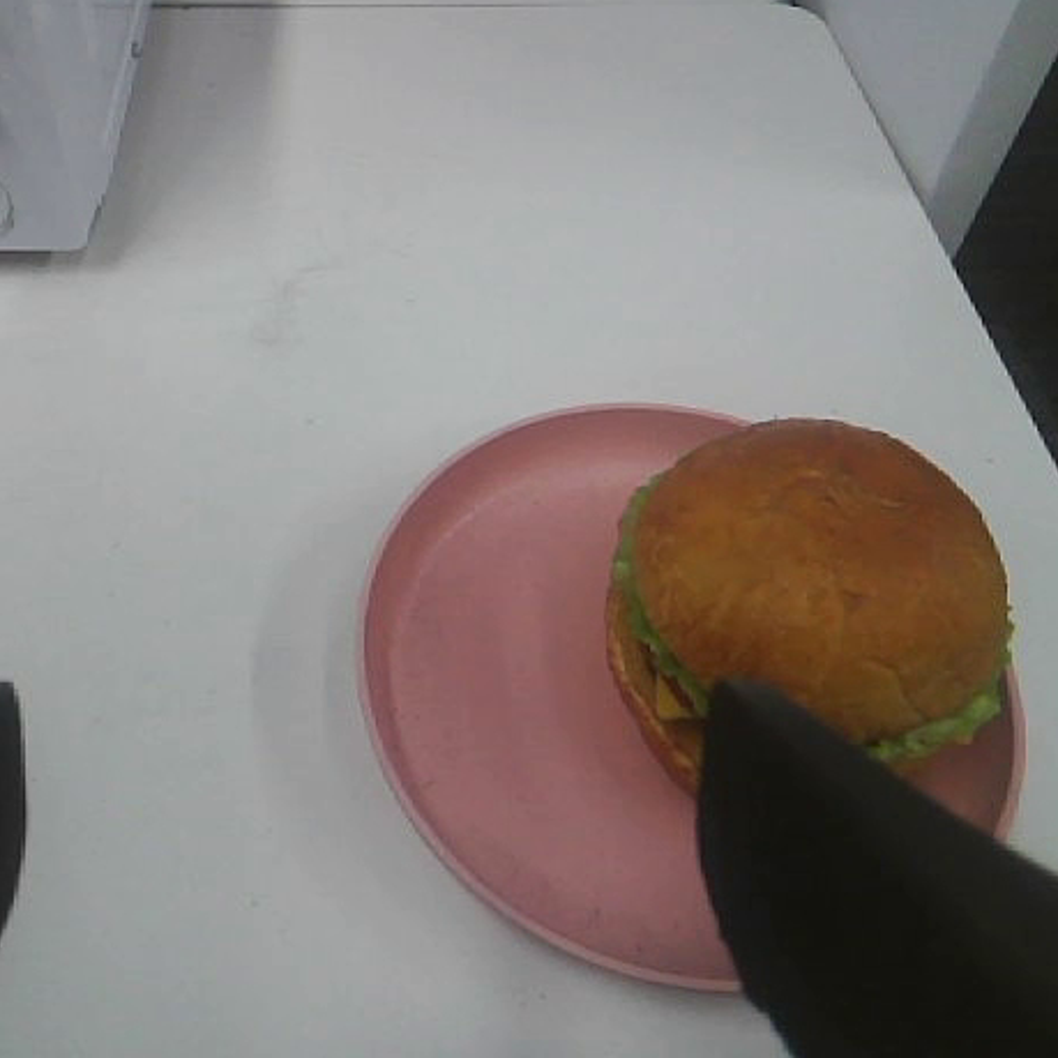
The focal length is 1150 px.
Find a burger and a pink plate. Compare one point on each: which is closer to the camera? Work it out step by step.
Burger: pixel (807, 561), depth ≈ 30.0 cm
Pink plate: pixel (519, 768), depth ≈ 36.3 cm
Depths: 30.0 < 36.3
Answer: burger
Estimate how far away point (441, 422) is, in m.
0.468
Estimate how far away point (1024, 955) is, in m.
0.070
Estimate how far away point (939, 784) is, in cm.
34.7
